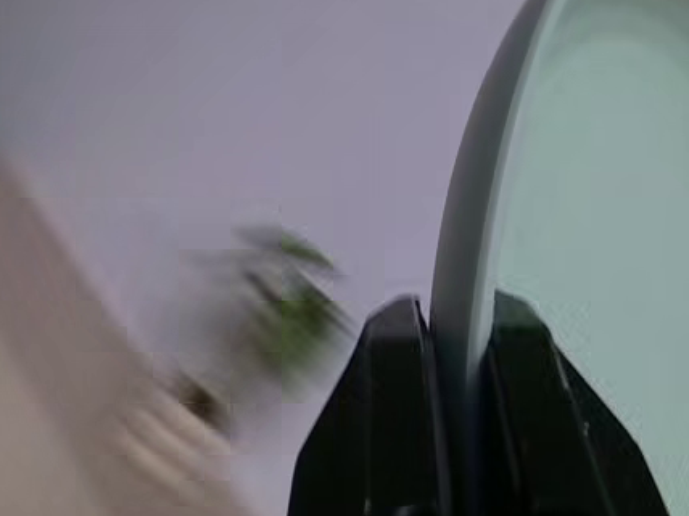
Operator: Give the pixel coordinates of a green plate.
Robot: (673, 291)
